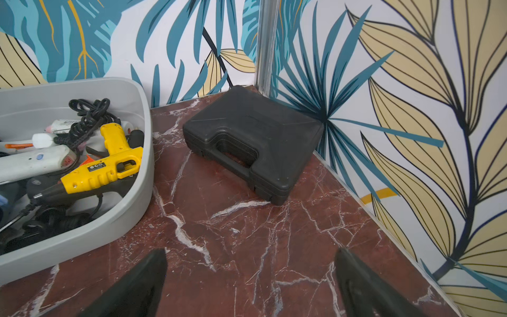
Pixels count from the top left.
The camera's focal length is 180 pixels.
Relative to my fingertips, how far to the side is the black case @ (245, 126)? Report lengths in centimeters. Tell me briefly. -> Should be 1.0 centimeters left.
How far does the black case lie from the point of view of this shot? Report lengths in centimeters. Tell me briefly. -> 34.5 centimeters.
